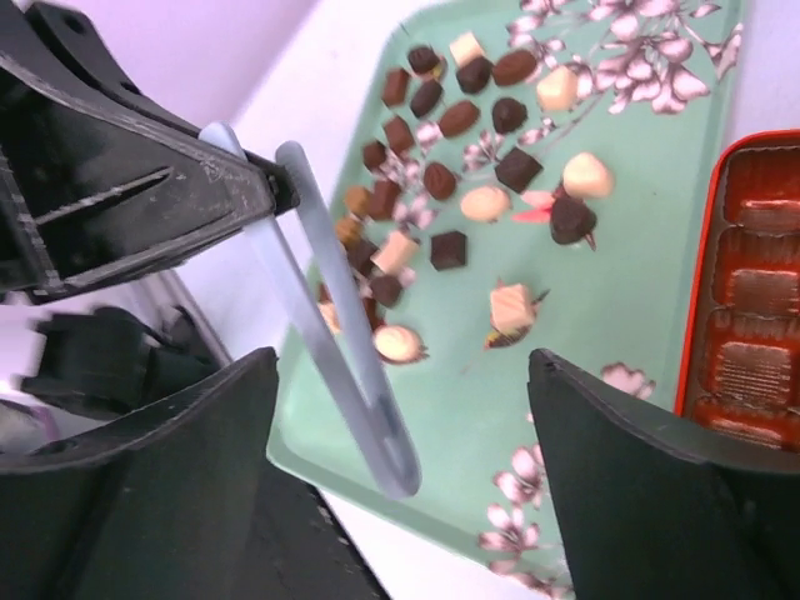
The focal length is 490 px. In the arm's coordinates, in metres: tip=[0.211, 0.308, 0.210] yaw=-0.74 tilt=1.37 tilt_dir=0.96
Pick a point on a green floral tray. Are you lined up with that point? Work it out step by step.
Green floral tray: pixel (654, 61)
Going straight down, the gripper lands at: (573, 443)
Error right in the image ≈ 0.098 m
Error up in the image ≈ 0.251 m
Image right, in the arm's axes = (cos(yaw), sin(yaw)) = (cos(-0.74), sin(-0.74)) = (0.738, -0.674)
Image up, in the arm's axes = (-sin(yaw), cos(yaw)) = (0.674, 0.738)
Move = error right × image right + error up × image up = 0.098 × (0.738, -0.674) + 0.251 × (0.674, 0.738) = (0.241, 0.119) m
New position = tip + move = (0.211, 0.308) + (0.241, 0.119) = (0.452, 0.427) m
Length of the move = √(0.241² + 0.119²) = 0.269 m
Lined up (within 0.02 m)? 0.269 ≥ 0.02, so no
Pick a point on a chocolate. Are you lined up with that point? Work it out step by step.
Chocolate: pixel (518, 168)
Going straight down, the gripper lands at: (573, 443)
Error right in the image ≈ -0.005 m
Error up in the image ≈ 0.193 m
Image right, in the arm's axes = (cos(yaw), sin(yaw)) = (cos(-0.74), sin(-0.74)) = (0.738, -0.674)
Image up, in the arm's axes = (-sin(yaw), cos(yaw)) = (0.674, 0.738)
Move = error right × image right + error up × image up = -0.005 × (0.738, -0.674) + 0.193 × (0.674, 0.738) = (0.126, 0.146) m
New position = tip + move = (0.211, 0.308) + (0.126, 0.146) = (0.337, 0.454) m
Length of the move = √(0.126² + 0.146²) = 0.193 m
Lined up (within 0.02 m)? 0.193 ≥ 0.02, so no
